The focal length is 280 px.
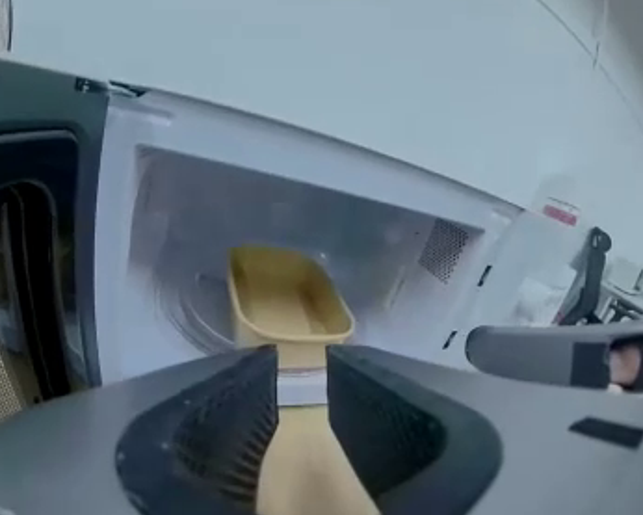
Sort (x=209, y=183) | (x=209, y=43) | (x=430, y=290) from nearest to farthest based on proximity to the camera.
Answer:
(x=209, y=43) → (x=430, y=290) → (x=209, y=183)

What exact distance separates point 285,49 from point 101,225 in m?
0.142

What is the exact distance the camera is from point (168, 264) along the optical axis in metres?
0.335

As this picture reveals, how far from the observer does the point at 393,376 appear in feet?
0.277

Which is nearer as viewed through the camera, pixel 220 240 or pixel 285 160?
pixel 285 160

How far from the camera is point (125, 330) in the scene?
0.587ft

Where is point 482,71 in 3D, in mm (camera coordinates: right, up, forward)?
(122, 130, 163)

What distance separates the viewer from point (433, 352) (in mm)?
302

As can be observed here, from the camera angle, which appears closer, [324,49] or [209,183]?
[324,49]

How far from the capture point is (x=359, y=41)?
0.130 m

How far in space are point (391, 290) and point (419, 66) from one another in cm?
26.4

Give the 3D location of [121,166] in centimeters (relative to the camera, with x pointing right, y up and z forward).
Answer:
(-10.7, 4.5, 12.3)

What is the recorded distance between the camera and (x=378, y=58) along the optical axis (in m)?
0.137

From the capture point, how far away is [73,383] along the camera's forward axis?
0.416 feet

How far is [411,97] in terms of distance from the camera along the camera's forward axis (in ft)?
0.504

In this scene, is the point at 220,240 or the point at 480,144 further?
the point at 220,240

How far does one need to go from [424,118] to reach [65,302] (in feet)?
0.761

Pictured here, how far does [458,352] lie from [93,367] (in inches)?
13.25

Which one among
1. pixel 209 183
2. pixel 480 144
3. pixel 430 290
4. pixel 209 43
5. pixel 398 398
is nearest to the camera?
pixel 398 398

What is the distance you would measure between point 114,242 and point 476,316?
12.88 inches

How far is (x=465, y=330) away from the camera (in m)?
0.294

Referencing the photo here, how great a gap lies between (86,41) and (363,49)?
15.2cm

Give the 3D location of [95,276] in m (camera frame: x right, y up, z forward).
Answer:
(-0.130, -0.016, 0.137)
